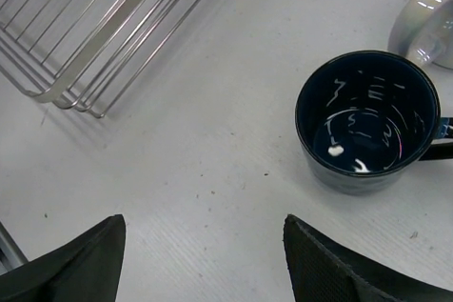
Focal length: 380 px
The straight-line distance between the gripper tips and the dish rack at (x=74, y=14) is forty-two centimetres.
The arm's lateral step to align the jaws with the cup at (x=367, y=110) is fourteen centimetres right.
